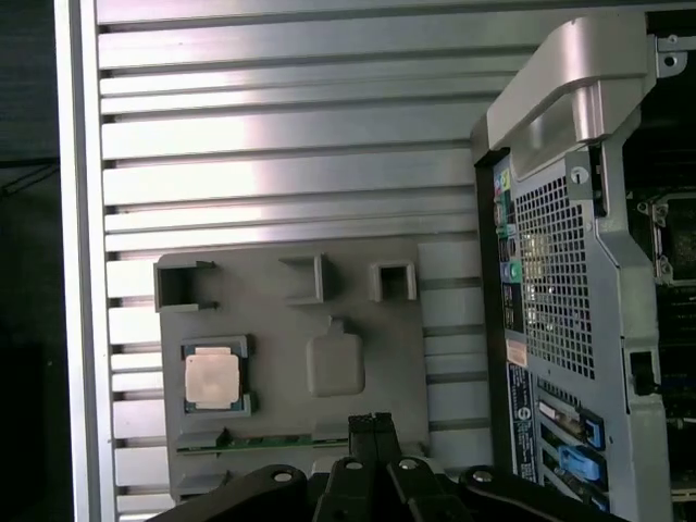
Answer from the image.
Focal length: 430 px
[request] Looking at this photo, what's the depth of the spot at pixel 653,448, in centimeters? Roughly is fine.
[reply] Around 19 cm.
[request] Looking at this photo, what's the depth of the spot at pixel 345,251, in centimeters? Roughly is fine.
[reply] Around 36 cm.
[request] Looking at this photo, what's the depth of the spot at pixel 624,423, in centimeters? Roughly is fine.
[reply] Around 20 cm.
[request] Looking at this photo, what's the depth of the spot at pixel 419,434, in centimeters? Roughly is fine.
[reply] Around 36 cm.
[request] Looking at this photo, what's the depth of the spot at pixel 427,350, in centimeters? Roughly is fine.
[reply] Around 36 cm.
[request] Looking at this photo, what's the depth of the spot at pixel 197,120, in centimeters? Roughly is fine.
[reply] Around 37 cm.
